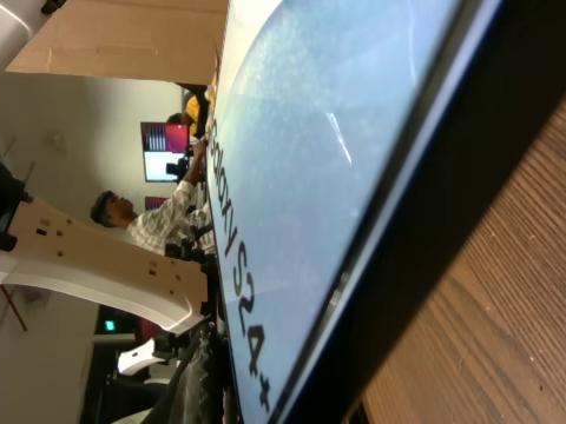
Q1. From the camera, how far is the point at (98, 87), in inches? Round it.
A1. 129 inches

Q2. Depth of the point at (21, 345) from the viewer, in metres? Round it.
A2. 3.22 metres

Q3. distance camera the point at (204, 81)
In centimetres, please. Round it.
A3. 77 centimetres

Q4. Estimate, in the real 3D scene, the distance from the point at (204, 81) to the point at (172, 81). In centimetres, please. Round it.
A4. 6 centimetres

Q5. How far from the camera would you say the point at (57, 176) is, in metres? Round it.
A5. 3.58 metres

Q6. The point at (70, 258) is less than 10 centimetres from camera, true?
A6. no

